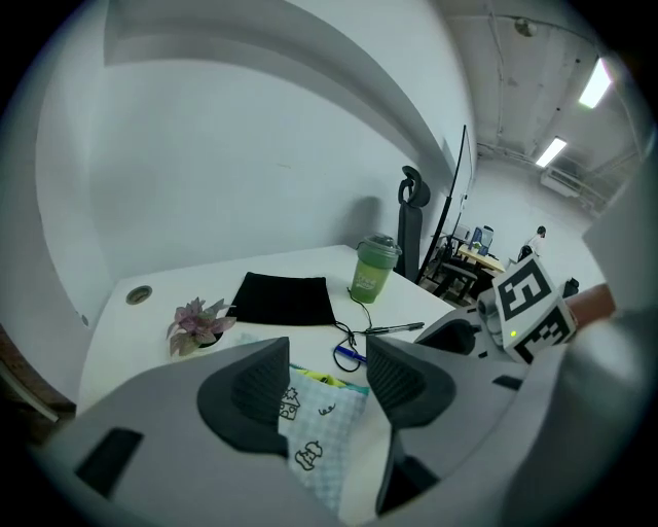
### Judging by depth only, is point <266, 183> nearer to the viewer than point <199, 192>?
nope

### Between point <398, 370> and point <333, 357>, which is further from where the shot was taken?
point <333, 357>

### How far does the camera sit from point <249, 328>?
23 centimetres

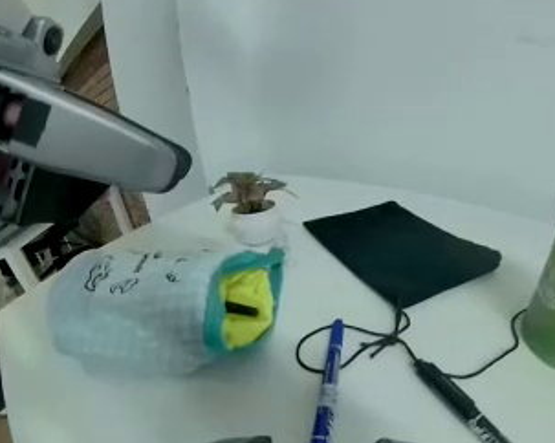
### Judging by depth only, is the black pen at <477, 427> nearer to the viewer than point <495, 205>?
yep

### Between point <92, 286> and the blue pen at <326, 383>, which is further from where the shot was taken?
point <92, 286>

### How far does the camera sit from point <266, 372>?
17 centimetres

